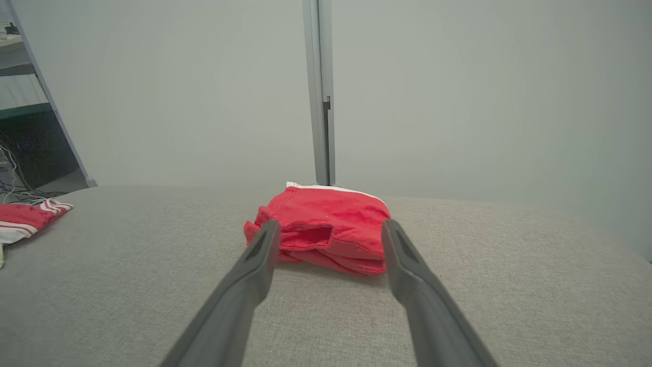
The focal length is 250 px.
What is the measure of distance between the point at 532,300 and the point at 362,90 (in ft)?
2.001

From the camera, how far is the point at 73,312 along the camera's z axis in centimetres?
23.7

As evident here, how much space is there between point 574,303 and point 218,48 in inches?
35.36

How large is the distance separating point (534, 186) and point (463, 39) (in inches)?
17.46

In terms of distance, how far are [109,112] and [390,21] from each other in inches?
38.21

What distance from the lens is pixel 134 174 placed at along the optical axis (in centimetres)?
98.0

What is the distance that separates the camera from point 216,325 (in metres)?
0.062

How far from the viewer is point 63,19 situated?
739mm

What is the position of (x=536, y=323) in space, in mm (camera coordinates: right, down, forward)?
(179, 102, 208)

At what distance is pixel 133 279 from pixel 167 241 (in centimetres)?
6.8

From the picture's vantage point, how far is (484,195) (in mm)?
736

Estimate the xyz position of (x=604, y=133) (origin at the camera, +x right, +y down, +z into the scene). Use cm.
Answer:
(69.5, -17.5, 59.2)

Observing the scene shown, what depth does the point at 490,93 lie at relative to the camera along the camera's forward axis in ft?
2.019

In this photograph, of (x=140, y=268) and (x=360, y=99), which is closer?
(x=140, y=268)

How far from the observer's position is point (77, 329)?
0.222 m

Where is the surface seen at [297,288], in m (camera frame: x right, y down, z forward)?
(-0.028, 0.083, 0.249)

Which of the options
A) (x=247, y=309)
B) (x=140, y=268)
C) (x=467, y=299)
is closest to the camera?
(x=247, y=309)

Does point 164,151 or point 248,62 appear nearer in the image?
point 248,62

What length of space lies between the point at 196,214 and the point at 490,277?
1.326ft

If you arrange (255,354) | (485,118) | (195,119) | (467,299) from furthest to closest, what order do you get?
1. (195,119)
2. (485,118)
3. (467,299)
4. (255,354)

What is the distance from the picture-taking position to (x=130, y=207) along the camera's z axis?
0.444 metres

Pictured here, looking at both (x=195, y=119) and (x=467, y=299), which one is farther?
(x=195, y=119)

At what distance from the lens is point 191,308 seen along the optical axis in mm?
235
